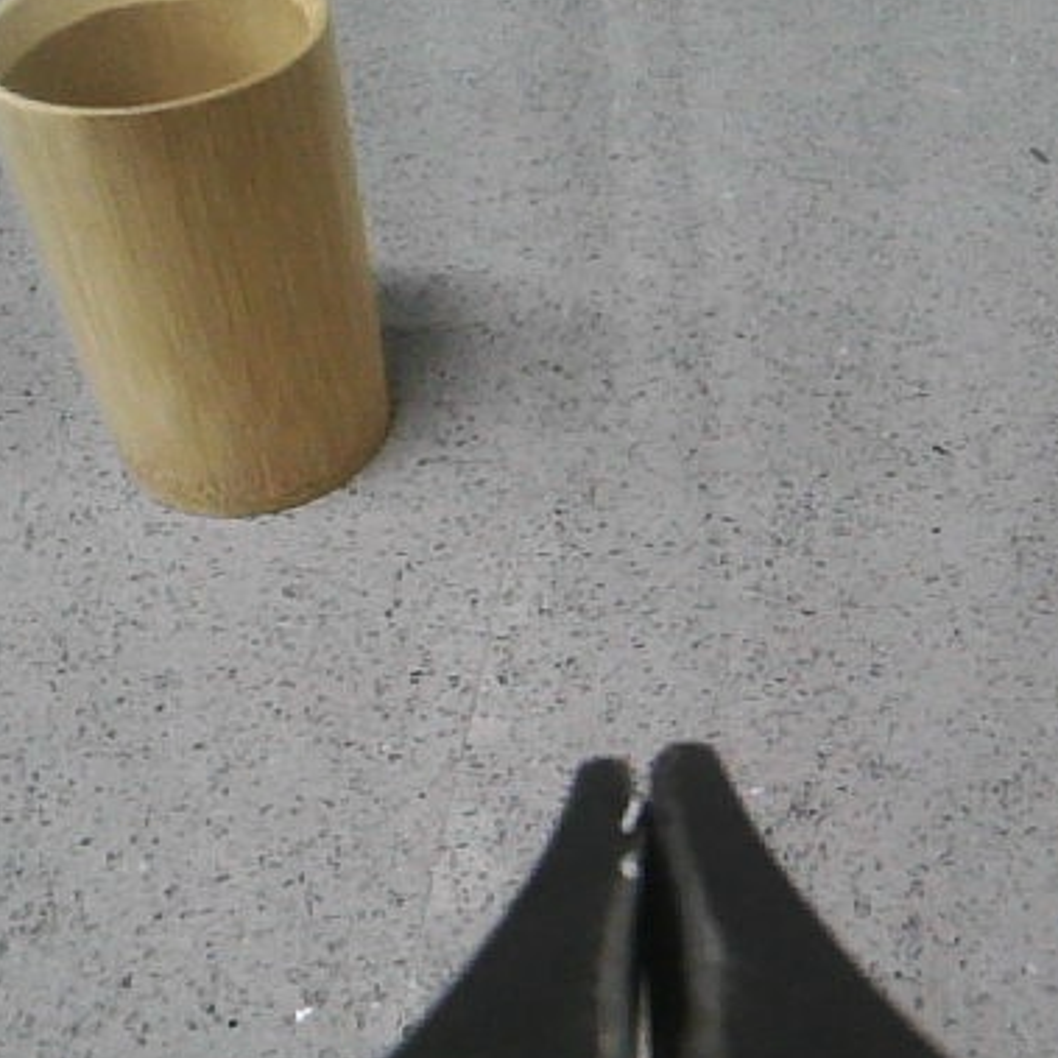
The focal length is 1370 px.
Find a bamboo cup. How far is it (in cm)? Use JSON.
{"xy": [210, 60], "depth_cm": 36.0}
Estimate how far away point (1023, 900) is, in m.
0.308
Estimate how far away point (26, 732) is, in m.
0.335
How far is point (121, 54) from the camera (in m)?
0.354
